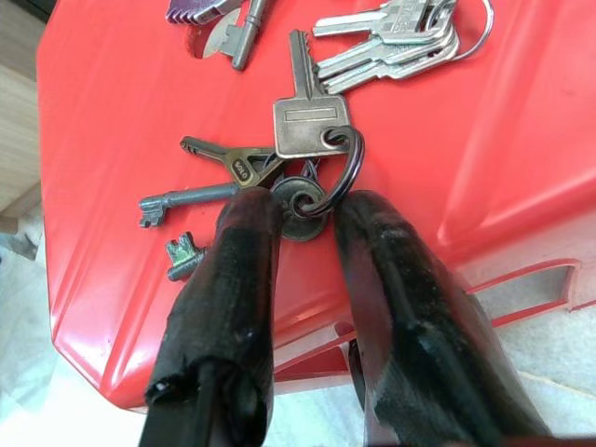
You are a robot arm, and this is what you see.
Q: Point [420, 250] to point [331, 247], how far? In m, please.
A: 0.044 metres
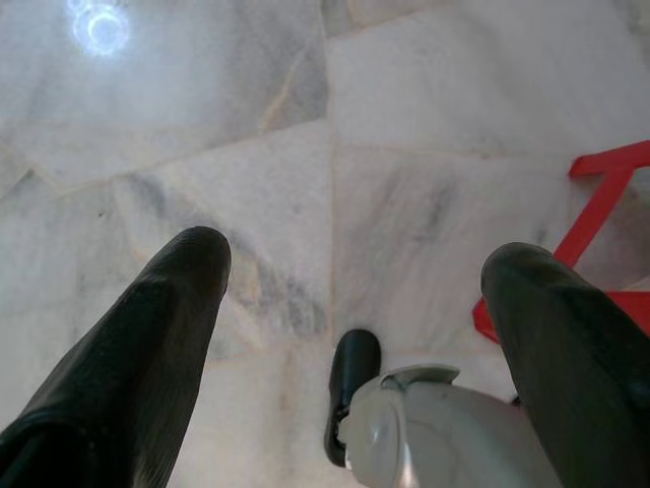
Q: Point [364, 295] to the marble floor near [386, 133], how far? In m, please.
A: 0.256 metres
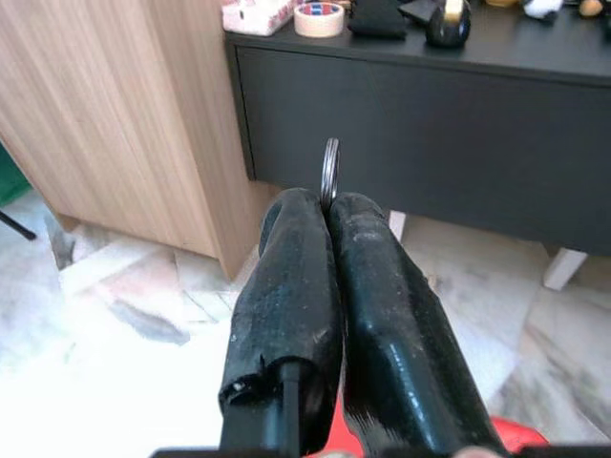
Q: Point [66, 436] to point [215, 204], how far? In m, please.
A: 0.538 metres
